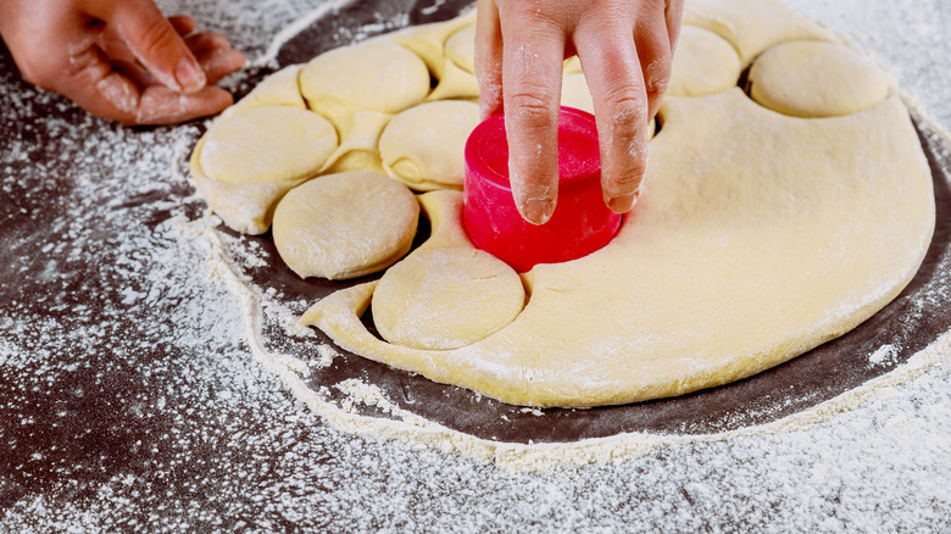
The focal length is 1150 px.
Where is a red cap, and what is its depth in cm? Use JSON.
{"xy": [569, 210], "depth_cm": 46.7}
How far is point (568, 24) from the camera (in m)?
0.43
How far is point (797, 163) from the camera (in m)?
0.52
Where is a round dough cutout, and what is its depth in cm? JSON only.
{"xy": [446, 299], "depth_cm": 46.7}
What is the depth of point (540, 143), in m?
0.42
